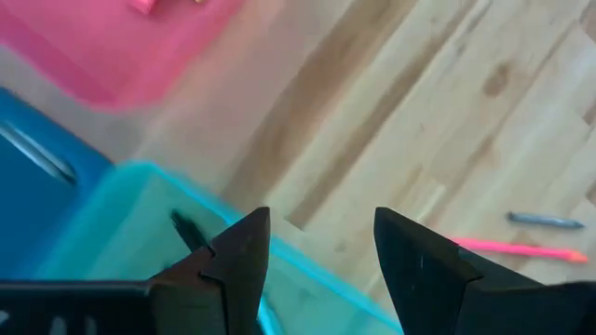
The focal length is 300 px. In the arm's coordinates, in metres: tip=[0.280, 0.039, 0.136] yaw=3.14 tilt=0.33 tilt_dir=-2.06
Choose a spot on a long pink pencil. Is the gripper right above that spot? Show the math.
Long pink pencil: at (568, 255)
Going straight down, the gripper lands at: (284, 182)
Offset right in the picture ~ 0.295 m
Offset up in the picture ~ -0.083 m
Picture right, in the arm's axes = (cos(yaw), sin(yaw)) = (cos(3.14), sin(3.14)) = (-1.000, 0.002)
Picture up, in the arm's axes = (-sin(yaw), cos(yaw)) = (-0.002, -1.000)
Move = offset right * picture right + offset up * picture up = 0.295 * (-1.000, 0.002) + (-0.083) * (-0.002, -1.000) = (-0.295, 0.084) m
Target = tip + move = (0.280, 0.039) + (-0.295, 0.084) = (-0.015, 0.123) m
Distance to move = sqrt((-0.295)**2 + 0.084**2) = 0.307 m
Lined up (within 0.02 m)? 0.307 >= 0.02, so no
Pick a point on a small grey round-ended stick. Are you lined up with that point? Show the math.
Small grey round-ended stick: at (524, 218)
Going straight down, the gripper lands at: (284, 182)
Offset right in the picture ~ 0.243 m
Offset up in the picture ~ -0.042 m
Picture right, in the arm's axes = (cos(yaw), sin(yaw)) = (cos(3.14), sin(3.14)) = (-1.000, 0.002)
Picture up, in the arm's axes = (-sin(yaw), cos(yaw)) = (-0.002, -1.000)
Move = offset right * picture right + offset up * picture up = 0.243 * (-1.000, 0.002) + (-0.042) * (-0.002, -1.000) = (-0.243, 0.042) m
Target = tip + move = (0.280, 0.039) + (-0.243, 0.042) = (0.037, 0.081) m
Distance to move = sqrt((-0.243)**2 + 0.042**2) = 0.247 m
Lined up (within 0.02 m)? 0.247 >= 0.02, so no
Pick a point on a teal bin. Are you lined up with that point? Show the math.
Teal bin: at (121, 243)
Going straight down, the gripper lands at: (284, 182)
Offset right in the picture ~ -0.132 m
Offset up in the picture ~ -0.047 m
Picture right, in the arm's axes = (cos(yaw), sin(yaw)) = (cos(3.14), sin(3.14)) = (-1.000, 0.002)
Picture up, in the arm's axes = (-sin(yaw), cos(yaw)) = (-0.002, -1.000)
Move = offset right * picture right + offset up * picture up = -0.132 * (-1.000, 0.002) + (-0.047) * (-0.002, -1.000) = (0.132, 0.047) m
Target = tip + move = (0.280, 0.039) + (0.132, 0.047) = (0.412, 0.086) m
Distance to move = sqrt(0.132**2 + 0.047**2) = 0.140 m
Lined up (within 0.02 m)? 0.140 >= 0.02, so no
